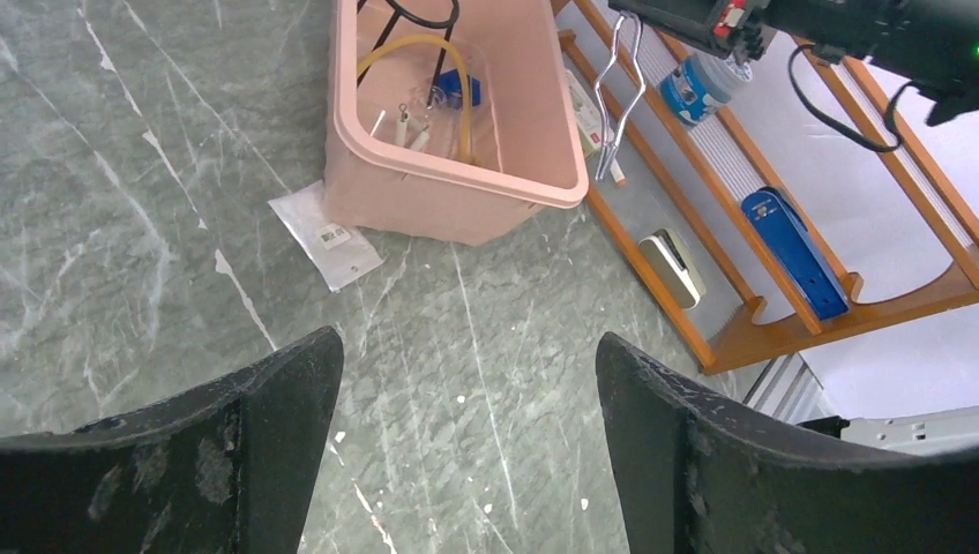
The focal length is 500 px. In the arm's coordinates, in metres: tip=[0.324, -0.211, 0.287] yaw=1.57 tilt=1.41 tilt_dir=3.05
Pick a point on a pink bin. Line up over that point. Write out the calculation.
Pink bin: at (412, 193)
Spot straight below the gripper: (291, 460)
Offset right in the picture ≈ 0.036 m
Offset up in the picture ≈ 0.188 m
Picture right, in the arm's axes = (cos(yaw), sin(yaw)) = (cos(1.57), sin(1.57)) = (0.001, 1.000)
Picture up, in the arm's axes = (-sin(yaw), cos(yaw)) = (-1.000, 0.001)
Move = offset right × picture right + offset up × picture up = 0.036 × (0.001, 1.000) + 0.188 × (-1.000, 0.001) = (-0.188, 0.036) m
New position = tip + move = (0.324, -0.211) + (-0.188, 0.036) = (0.136, -0.175) m
Distance to move = √((-0.188)² + 0.036²) = 0.191 m
Lined up to begin with (within 0.02 m)? 0.191 ≥ 0.02, so no
